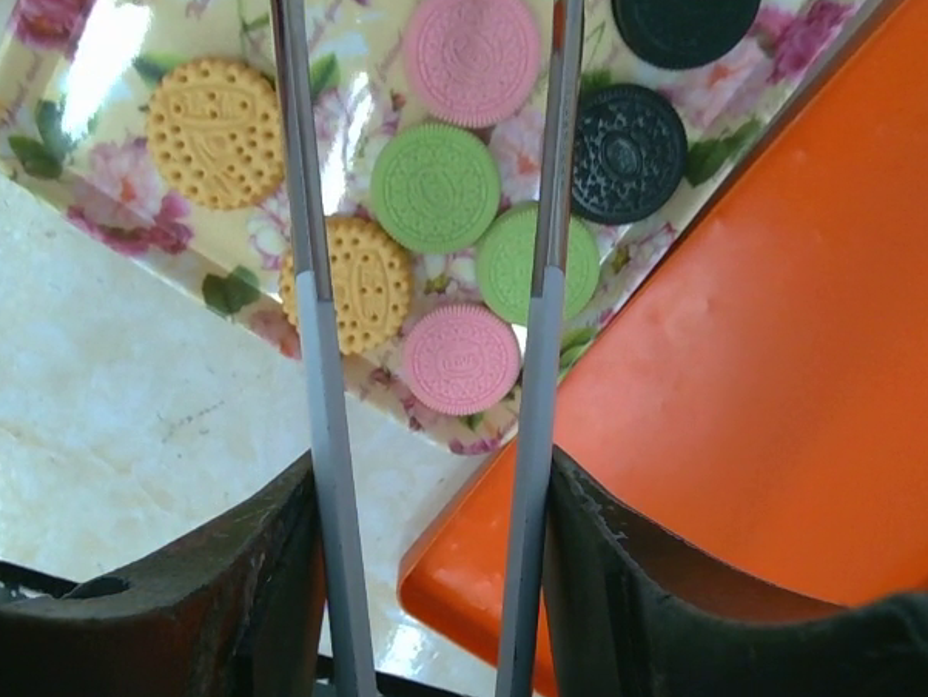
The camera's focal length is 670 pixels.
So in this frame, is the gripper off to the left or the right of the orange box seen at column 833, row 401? Left.
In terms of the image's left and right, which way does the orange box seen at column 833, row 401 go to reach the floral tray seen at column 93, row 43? Left.
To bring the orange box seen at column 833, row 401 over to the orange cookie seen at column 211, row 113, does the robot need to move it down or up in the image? Up.
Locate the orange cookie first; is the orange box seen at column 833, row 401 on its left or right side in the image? Right.
